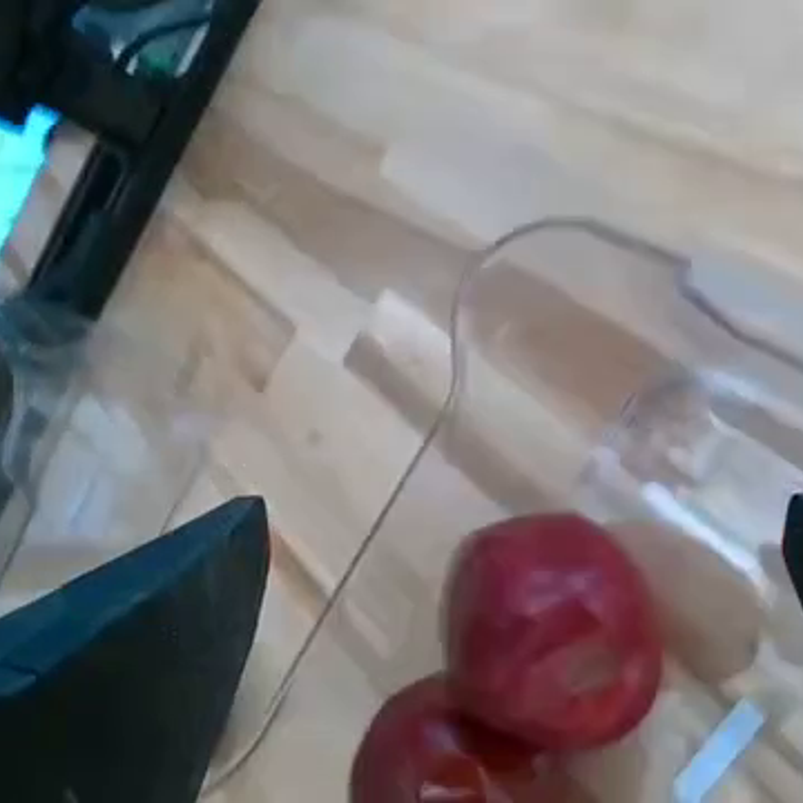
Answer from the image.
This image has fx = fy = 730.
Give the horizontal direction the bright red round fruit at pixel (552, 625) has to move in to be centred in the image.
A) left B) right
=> A)
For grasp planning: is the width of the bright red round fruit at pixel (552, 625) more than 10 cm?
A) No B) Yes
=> A)
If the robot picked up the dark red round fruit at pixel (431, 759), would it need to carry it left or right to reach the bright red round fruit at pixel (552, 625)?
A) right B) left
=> A)
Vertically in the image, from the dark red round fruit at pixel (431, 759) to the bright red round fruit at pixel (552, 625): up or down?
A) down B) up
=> B)
